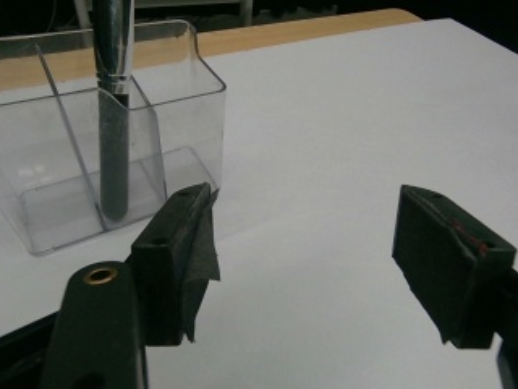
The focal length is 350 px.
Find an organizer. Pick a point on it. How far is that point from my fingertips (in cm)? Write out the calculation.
Where the fingertips would meet: at (300, 218), depth ≈ 11.4 cm
Organizer: at (8, 73), depth ≈ 18.5 cm
Forward = object depth − fingertip depth = 18.5 − 11.4 = 7.1 cm
Right of the fingertips ≈ -14.8 cm
Down from the fingertips ≈ -7.2 cm
Total distance = √(forward² + right² + down²) = √(7.1² + (-14.8)² + (-7.2)²) = 17.9 cm
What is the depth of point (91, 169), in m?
0.185
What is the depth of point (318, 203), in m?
0.265
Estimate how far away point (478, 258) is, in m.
0.069
